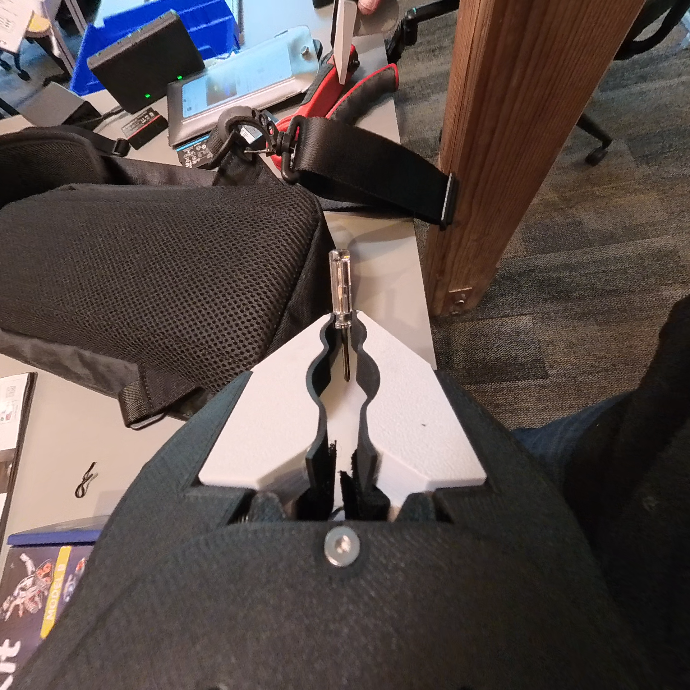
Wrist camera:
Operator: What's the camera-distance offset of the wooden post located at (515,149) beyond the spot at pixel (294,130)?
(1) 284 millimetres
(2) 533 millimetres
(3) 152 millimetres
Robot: (1)
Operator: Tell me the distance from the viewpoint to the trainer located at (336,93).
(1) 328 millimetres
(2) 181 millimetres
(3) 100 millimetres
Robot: (1)
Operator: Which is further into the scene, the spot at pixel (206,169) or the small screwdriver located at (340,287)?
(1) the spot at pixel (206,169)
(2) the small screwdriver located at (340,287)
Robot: (1)
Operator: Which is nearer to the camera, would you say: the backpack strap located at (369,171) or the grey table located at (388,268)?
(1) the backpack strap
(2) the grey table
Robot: (1)
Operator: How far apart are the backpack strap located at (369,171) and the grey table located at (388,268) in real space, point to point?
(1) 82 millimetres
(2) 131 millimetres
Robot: (1)
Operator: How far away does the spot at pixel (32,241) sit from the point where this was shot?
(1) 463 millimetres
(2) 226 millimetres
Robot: (2)
